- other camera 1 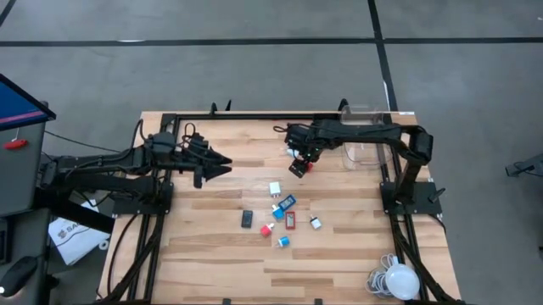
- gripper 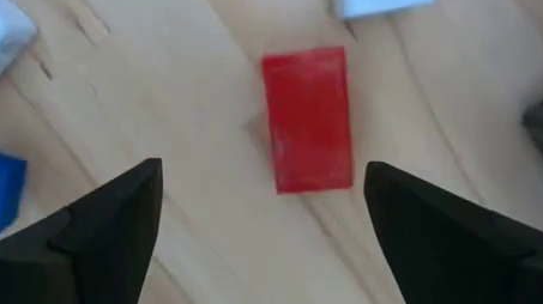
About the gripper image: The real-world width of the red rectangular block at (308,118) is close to 3.3 cm.
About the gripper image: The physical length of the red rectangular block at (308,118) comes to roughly 6.0 cm.
